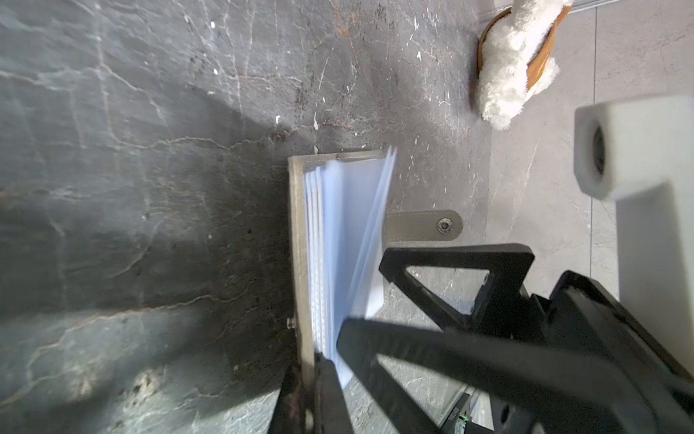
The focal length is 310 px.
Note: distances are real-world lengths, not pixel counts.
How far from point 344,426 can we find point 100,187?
82 mm

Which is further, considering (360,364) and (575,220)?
(575,220)

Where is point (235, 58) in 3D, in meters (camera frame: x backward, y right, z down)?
(-0.111, -0.042, -0.055)

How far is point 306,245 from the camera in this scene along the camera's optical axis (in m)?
0.098

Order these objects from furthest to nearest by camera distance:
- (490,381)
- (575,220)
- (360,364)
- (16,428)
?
(575,220)
(360,364)
(490,381)
(16,428)

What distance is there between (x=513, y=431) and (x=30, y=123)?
0.479 ft

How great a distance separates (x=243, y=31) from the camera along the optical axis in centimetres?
11.3

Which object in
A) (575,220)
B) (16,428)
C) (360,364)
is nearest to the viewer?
(16,428)

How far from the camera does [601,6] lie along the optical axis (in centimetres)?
71.3

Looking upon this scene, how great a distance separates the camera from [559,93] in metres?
0.729

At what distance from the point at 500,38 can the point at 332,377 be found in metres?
0.572

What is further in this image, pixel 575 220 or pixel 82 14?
pixel 575 220

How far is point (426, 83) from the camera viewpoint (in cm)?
30.8

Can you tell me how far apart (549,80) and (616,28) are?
0.777 feet

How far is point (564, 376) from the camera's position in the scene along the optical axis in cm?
8.5

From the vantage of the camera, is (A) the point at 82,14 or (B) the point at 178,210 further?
(B) the point at 178,210

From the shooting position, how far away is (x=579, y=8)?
2.380ft

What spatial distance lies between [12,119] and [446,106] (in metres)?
0.385

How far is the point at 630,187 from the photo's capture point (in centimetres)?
10.8

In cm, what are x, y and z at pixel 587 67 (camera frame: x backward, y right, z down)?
(-71.2, 50.1, -29.7)

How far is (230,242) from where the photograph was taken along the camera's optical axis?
112mm

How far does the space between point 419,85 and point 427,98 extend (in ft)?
0.073

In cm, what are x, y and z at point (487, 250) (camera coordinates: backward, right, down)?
(-18.1, 7.6, 1.7)
